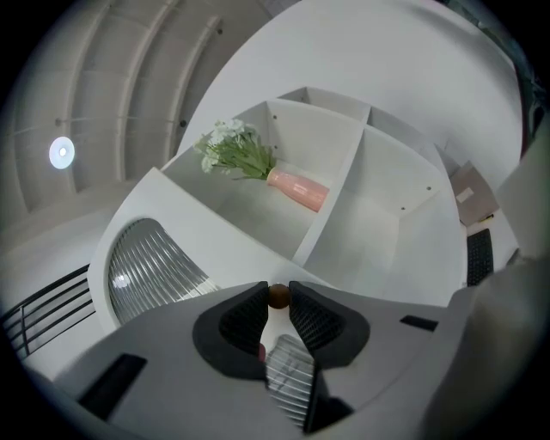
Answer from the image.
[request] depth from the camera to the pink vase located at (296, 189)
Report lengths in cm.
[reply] 25.4 centimetres
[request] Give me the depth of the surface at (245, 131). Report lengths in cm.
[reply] 25.7 centimetres
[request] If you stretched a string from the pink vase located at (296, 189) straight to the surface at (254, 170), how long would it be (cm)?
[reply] 9.6 centimetres
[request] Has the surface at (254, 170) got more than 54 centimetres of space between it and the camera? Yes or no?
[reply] No
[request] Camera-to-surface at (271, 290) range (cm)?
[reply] 10.1 centimetres
